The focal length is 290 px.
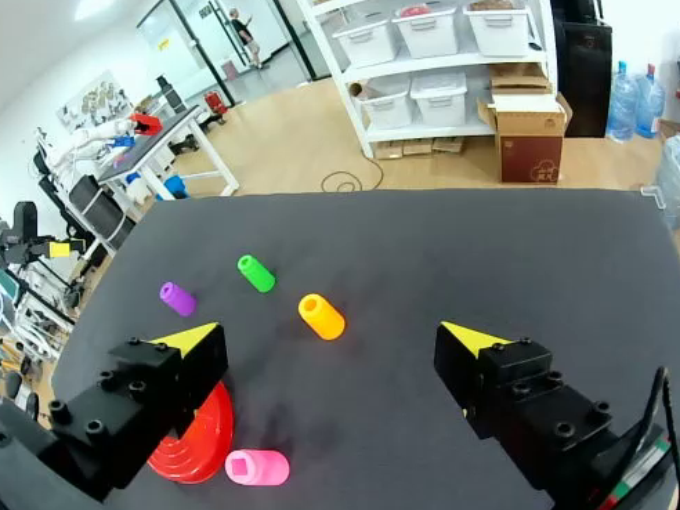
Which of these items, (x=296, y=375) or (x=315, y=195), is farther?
(x=315, y=195)

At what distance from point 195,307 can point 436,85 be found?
5.508ft

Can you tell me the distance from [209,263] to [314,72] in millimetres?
3575

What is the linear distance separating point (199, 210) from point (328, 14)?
1592 mm

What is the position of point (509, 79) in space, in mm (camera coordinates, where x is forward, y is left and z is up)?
(1160, -915, 914)

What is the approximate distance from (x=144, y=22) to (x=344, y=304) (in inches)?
197.29

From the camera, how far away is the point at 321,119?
246.8cm

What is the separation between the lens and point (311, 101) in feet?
9.37

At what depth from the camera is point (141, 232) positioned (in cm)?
69.7

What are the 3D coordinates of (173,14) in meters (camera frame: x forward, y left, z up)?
(2.507, 2.360, 3.264)

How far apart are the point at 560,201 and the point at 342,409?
362mm

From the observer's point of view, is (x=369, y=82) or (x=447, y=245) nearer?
(x=447, y=245)

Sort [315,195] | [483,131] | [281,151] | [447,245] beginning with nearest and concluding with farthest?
[447,245] < [315,195] < [483,131] < [281,151]

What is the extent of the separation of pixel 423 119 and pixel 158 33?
4.13 metres

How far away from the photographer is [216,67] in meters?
3.25

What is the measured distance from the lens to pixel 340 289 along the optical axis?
356 mm

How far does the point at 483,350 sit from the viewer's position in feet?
0.28

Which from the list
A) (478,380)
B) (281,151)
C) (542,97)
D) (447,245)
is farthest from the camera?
(281,151)

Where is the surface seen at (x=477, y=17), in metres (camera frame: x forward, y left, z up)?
(0.945, -0.679, 1.133)

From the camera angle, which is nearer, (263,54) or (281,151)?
(281,151)

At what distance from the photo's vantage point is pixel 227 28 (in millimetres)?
2751

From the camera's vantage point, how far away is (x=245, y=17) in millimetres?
2711

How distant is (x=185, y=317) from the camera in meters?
0.42
